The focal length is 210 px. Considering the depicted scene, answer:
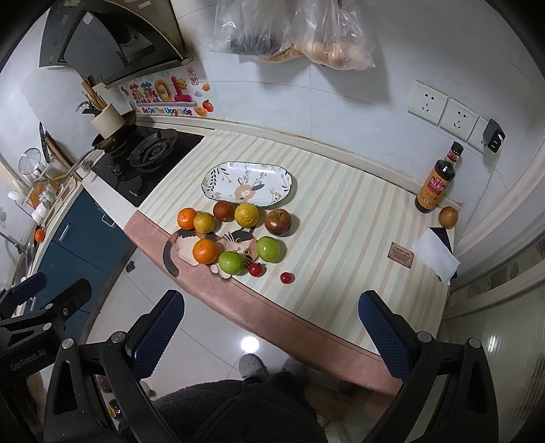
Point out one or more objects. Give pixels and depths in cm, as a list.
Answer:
- brown fruit (447, 217): 45.0 cm
- cat-shaped mat (235, 242): 54.0 cm
- empty oval patterned plate (248, 184): 62.0 cm
- sauce bottle (437, 180): 40.1 cm
- brown apple (278, 222): 49.2 cm

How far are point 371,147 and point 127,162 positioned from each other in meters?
1.028

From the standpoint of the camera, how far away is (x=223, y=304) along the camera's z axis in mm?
464

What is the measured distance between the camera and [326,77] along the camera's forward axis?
0.421 metres

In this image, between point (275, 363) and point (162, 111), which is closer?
point (162, 111)

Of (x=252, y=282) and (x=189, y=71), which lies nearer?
(x=252, y=282)

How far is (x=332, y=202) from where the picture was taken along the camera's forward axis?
0.563m

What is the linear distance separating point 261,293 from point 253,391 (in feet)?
0.726

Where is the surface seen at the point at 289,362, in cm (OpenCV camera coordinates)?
(10.2, 70.2, 97.8)

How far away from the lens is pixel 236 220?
527mm

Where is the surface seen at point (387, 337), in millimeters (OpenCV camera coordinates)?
(53, 48, 76)

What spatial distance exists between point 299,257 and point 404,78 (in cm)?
50.7

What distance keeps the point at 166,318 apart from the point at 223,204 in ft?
1.541

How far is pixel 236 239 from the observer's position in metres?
0.543

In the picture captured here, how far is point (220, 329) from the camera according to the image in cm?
115.3

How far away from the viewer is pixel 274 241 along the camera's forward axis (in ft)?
1.584

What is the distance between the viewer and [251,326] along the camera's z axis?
0.433 m

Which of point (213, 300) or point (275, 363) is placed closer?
point (213, 300)
